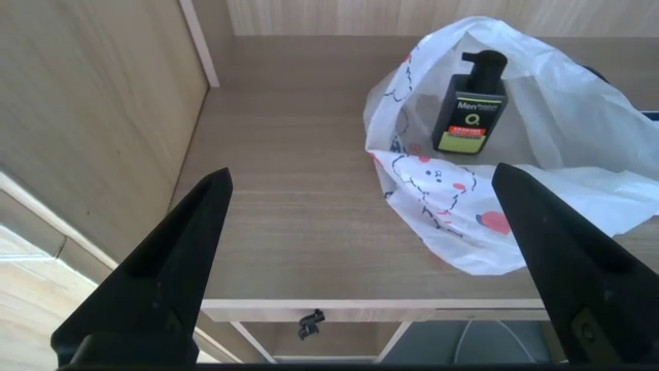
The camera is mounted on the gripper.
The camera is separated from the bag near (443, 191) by 325 mm.
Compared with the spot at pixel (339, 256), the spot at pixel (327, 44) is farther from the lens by 226 mm.
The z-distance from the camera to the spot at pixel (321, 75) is 545 mm.
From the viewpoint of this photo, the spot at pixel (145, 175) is 353 mm away.
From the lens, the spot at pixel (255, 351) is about 819 mm away.
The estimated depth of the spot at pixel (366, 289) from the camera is 350 mm.
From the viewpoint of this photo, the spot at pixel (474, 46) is 432 mm away.
